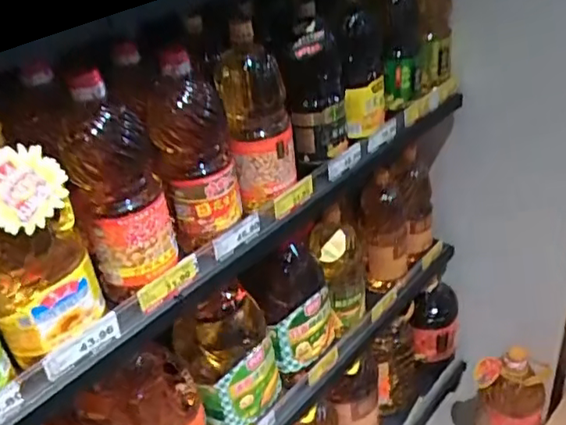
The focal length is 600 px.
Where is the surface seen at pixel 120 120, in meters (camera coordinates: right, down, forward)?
(-0.185, -0.105, 0.680)

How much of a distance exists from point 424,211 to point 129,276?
0.793 m

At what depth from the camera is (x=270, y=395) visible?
1062 mm

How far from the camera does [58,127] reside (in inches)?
28.59

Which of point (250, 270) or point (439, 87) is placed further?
point (439, 87)

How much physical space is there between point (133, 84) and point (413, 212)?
748 millimetres

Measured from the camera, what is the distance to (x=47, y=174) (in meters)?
0.611

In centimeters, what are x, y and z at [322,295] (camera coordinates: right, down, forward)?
(7.6, 16.0, 114.5)

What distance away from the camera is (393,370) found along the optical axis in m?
1.489

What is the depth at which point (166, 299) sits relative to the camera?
782mm

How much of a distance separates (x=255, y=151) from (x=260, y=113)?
5.5cm

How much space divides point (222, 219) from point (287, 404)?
1.507 feet

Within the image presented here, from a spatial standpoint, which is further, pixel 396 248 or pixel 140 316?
pixel 396 248

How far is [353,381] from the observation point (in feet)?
4.227

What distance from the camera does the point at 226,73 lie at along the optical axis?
0.830 m

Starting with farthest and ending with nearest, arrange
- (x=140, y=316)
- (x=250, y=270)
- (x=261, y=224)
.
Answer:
1. (x=250, y=270)
2. (x=261, y=224)
3. (x=140, y=316)

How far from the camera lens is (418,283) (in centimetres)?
143.0

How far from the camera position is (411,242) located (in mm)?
1354

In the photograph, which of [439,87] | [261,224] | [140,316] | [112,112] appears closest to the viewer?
[112,112]

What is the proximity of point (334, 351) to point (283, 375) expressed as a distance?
12.7 centimetres

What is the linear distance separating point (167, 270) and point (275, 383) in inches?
15.65

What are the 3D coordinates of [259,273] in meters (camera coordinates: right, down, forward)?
(-0.042, 0.109, 1.058)

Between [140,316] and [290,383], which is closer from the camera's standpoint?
[140,316]
